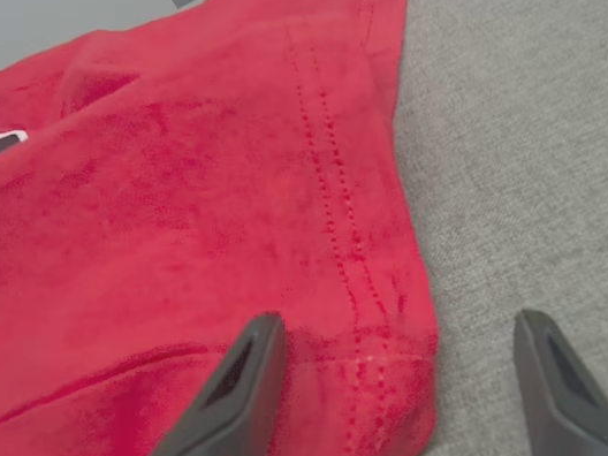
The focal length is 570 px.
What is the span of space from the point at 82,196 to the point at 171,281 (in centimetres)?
3.7

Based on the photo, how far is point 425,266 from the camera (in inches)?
4.74

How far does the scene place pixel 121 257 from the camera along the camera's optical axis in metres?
0.146

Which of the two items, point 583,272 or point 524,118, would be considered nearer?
point 583,272

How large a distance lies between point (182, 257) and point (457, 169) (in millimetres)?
68

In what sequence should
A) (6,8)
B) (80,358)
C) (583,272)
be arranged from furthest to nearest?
(6,8), (80,358), (583,272)

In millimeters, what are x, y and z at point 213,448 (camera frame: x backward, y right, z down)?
(-77, -12, 29)

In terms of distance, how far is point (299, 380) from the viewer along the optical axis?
0.106 m

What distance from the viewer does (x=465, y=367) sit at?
4.02 inches

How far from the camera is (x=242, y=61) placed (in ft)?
0.473

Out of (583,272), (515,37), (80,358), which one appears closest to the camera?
(583,272)

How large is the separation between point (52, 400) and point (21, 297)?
0.130ft

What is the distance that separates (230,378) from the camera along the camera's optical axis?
0.090 metres

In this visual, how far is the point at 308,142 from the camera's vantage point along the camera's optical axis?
0.433 feet

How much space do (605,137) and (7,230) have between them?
0.492ft

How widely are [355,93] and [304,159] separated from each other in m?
0.021

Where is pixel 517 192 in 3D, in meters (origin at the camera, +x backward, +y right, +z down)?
(-0.122, 0.047, -0.008)

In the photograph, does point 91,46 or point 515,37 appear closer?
point 515,37

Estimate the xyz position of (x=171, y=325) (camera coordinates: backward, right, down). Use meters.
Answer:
(-0.127, -0.028, 0.021)

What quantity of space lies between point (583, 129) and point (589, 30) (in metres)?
0.041

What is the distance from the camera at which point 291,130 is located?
13.4cm

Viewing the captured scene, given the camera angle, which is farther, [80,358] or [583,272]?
[80,358]

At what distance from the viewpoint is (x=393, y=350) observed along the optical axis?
102mm
